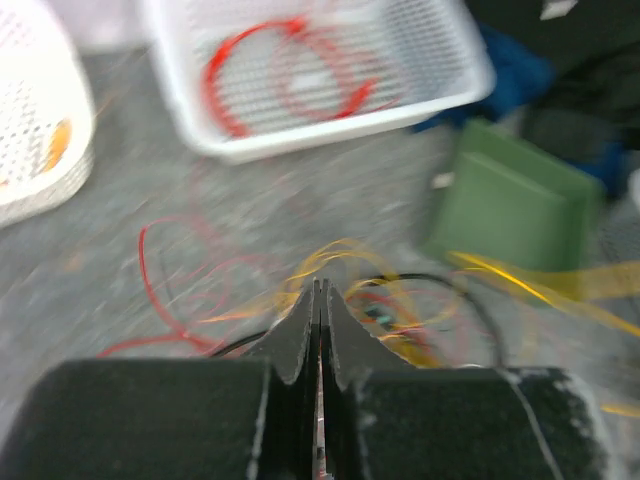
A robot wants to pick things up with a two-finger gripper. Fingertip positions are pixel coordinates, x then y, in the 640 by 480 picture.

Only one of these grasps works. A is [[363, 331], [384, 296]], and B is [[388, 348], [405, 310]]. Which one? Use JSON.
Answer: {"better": "A", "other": "misses"}

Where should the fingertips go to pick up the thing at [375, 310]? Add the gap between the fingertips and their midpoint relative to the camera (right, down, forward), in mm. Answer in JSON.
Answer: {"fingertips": [[367, 326], [385, 304]], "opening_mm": 33, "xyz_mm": [58, 85, 449]}

